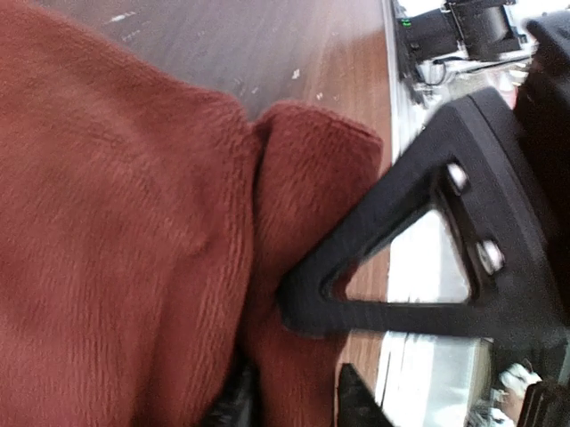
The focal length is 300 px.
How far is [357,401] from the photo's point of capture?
6.8 cm

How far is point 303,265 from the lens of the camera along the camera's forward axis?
0.090 m

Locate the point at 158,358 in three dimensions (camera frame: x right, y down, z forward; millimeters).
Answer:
(-36, 37, 71)

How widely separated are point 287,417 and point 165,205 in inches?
2.87

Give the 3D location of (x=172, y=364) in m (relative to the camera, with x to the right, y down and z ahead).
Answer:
(-0.032, 0.038, 0.070)

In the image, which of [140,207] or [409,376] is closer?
[140,207]

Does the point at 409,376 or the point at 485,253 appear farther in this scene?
the point at 409,376

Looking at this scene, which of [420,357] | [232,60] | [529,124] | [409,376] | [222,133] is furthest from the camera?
[420,357]

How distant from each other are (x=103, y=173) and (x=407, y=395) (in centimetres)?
26.4

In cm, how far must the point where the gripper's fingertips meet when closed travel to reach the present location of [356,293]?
7.9

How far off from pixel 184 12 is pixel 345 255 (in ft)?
0.354

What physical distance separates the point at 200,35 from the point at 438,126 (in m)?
0.093

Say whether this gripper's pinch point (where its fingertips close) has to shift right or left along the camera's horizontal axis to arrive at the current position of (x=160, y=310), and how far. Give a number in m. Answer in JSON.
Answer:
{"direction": "left", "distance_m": 0.037}

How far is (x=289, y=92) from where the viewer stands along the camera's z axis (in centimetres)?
13.5

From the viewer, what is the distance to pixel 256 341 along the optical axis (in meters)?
0.087

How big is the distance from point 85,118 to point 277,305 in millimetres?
79

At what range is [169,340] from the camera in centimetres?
7.2

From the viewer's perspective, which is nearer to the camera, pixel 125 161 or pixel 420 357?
pixel 125 161

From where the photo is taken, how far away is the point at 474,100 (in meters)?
0.063

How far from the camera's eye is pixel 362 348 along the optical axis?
165mm

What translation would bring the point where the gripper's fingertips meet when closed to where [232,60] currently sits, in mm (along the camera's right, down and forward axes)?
(-26, -120, 16)

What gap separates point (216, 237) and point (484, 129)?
7.5cm

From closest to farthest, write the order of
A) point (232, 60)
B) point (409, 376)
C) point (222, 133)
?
1. point (222, 133)
2. point (232, 60)
3. point (409, 376)

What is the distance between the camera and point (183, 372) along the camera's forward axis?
0.228ft

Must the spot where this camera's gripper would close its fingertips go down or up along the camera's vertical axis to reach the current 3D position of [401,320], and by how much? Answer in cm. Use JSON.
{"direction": "up", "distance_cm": 2.7}

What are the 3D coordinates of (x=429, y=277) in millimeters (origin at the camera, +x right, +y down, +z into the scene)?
(134, 53, 268)

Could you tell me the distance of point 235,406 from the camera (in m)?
0.068
